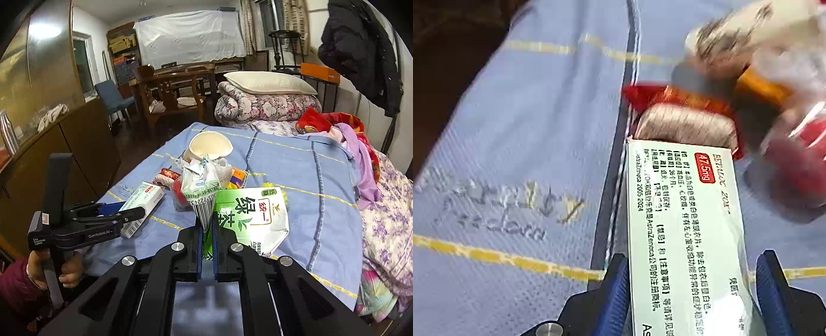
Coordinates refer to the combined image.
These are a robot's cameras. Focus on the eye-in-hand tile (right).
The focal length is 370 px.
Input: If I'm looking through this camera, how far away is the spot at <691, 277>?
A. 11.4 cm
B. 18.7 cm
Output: A. 11.4 cm
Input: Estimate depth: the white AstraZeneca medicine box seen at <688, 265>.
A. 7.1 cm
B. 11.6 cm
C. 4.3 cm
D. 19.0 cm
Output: B. 11.6 cm
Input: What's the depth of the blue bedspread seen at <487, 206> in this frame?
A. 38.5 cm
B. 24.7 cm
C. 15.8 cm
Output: C. 15.8 cm
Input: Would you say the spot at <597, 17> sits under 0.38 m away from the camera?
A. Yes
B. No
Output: A. Yes
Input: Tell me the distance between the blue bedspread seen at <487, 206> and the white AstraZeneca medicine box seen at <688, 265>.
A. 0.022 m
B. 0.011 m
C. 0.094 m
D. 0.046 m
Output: C. 0.094 m
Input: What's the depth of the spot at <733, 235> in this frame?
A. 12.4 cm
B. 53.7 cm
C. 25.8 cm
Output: A. 12.4 cm
